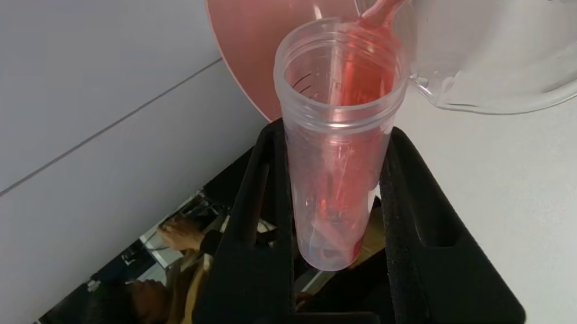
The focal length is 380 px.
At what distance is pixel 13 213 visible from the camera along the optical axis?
0.359 meters

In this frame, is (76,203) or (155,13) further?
(76,203)

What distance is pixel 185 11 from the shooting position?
1.116 ft

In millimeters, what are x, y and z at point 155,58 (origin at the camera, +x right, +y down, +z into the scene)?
(-125, -99, 355)

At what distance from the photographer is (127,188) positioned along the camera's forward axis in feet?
1.624

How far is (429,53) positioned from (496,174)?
0.339ft

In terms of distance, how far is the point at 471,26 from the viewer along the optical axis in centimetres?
21.6

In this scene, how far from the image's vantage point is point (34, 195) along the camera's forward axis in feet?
1.189

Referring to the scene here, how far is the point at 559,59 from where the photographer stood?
0.628ft

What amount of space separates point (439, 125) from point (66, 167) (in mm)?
345

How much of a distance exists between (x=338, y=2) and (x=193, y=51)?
0.190 m

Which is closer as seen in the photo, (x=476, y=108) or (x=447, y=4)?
(x=447, y=4)

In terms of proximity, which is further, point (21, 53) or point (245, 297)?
point (21, 53)

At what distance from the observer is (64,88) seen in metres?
0.299

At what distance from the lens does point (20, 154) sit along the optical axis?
0.314 m

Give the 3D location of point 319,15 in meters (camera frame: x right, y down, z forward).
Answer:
(0.024, -0.111, 0.277)

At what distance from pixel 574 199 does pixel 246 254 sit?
0.250 meters
